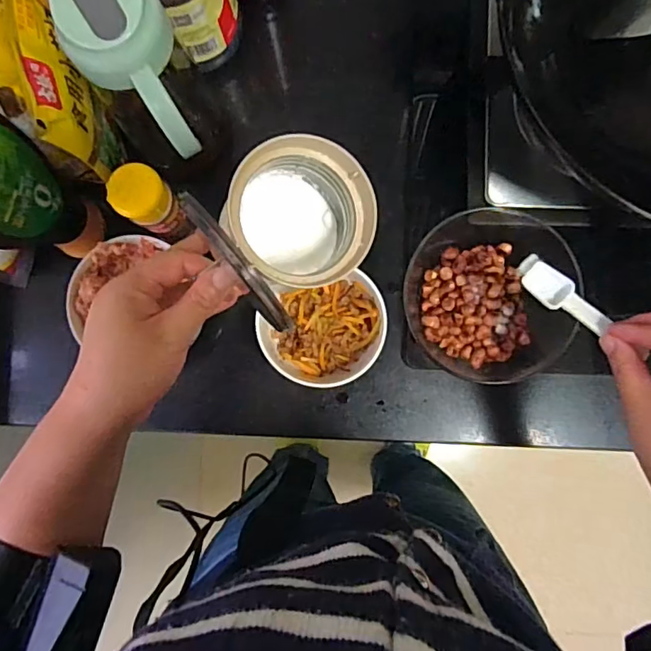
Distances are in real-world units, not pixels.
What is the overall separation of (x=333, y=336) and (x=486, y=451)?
3.212 ft

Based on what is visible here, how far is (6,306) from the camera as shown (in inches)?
20.55

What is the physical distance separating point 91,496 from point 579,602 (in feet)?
4.043

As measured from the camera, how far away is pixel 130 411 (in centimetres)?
28.7

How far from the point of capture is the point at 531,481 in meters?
1.262

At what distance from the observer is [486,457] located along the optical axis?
52.00 inches

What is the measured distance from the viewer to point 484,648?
0.214 metres

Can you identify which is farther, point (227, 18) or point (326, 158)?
point (227, 18)

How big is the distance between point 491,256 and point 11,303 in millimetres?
456

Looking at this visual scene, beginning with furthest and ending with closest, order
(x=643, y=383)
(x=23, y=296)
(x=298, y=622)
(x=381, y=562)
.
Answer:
(x=23, y=296)
(x=643, y=383)
(x=381, y=562)
(x=298, y=622)

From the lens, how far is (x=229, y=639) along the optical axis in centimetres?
20.0

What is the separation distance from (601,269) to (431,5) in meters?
0.320

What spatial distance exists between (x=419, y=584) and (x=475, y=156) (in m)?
0.371

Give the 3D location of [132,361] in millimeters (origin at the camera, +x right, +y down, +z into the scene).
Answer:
(-102, 19, 285)

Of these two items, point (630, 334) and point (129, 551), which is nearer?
point (630, 334)

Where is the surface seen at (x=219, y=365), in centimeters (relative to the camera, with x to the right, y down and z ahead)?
(-13.7, 5.1, 69.1)

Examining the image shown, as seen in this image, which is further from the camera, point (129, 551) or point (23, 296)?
point (129, 551)

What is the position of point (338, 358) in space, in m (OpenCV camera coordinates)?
(0.012, 0.029, 0.473)

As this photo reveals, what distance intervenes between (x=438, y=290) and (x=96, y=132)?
12.04 inches

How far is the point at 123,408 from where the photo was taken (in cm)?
28.4

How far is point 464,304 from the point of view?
1.434 feet

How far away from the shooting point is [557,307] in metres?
0.347

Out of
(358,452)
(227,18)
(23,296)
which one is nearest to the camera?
(227,18)
